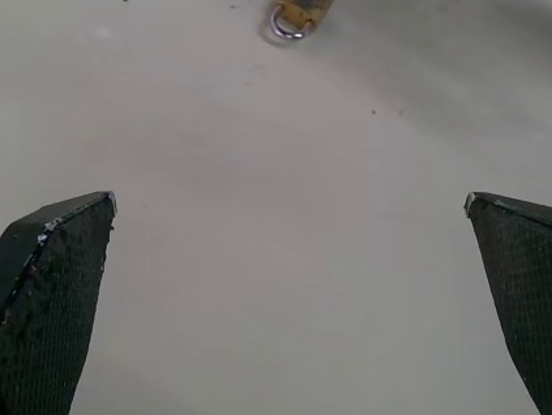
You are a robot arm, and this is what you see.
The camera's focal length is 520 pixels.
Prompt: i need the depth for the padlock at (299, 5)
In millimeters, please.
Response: approximately 228 millimeters

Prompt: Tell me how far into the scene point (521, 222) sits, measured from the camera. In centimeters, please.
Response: approximately 8.7 centimeters

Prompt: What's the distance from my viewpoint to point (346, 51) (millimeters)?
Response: approximately 225 millimeters

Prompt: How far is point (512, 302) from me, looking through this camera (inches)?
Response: approximately 3.6 inches

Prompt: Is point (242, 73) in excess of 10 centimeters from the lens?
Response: yes

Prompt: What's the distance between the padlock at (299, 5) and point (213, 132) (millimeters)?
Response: approximately 88 millimeters

